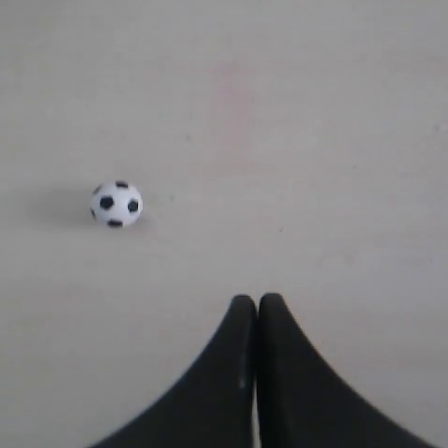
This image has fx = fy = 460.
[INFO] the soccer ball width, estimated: 3.4 cm.
